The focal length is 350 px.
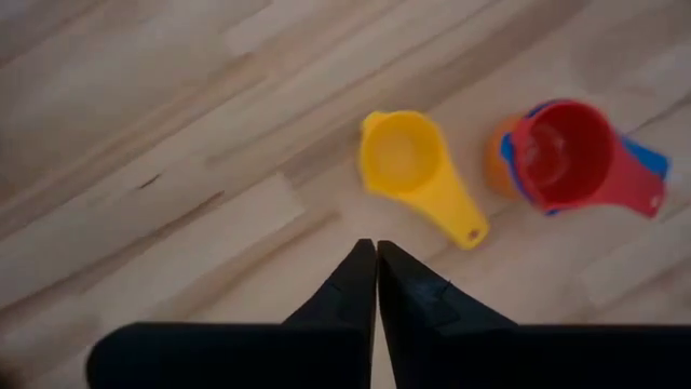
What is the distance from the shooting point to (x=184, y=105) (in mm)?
288

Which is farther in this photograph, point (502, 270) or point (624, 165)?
point (502, 270)

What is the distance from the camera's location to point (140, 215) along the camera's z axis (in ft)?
0.973

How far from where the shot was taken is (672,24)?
305 mm

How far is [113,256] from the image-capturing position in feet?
0.982

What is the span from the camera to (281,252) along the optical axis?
0.308 metres

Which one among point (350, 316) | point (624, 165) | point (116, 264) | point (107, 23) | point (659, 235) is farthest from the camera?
point (659, 235)

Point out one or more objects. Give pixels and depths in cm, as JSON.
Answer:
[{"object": "red cup", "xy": [561, 152], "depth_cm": 28.4}, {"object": "yellow cup", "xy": [405, 162], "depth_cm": 29.1}]

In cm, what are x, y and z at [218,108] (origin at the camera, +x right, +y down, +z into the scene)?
(-10.7, -7.4, 29.0)

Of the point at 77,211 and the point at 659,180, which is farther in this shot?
the point at 77,211

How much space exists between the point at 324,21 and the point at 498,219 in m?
0.229

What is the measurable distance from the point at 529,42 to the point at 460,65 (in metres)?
0.064

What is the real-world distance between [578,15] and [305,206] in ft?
0.947

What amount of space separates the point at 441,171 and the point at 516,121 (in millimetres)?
64

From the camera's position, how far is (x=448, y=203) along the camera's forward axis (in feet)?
0.920

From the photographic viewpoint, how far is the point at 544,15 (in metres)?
0.297

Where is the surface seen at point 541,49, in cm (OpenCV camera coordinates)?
(16.8, -12.9, 30.0)

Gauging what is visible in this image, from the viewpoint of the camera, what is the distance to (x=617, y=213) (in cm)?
32.3
